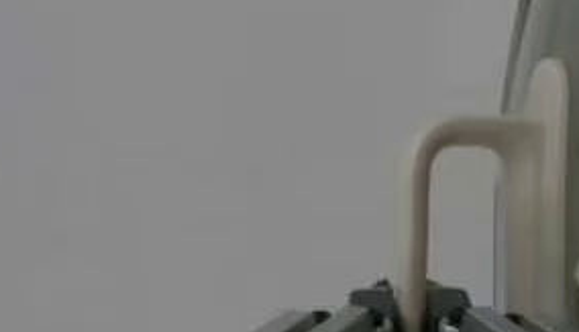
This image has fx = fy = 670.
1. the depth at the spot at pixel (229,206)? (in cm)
Roughly 50.2 centimeters.
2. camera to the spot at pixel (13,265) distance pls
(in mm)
Roughly 507 millimeters.
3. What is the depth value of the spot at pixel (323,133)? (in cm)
Roughly 49.8 centimeters.
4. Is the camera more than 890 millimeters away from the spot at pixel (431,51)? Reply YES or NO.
NO.
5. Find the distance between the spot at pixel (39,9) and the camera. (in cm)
Roughly 51.0 centimeters.
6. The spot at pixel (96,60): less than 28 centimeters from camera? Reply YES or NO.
NO.
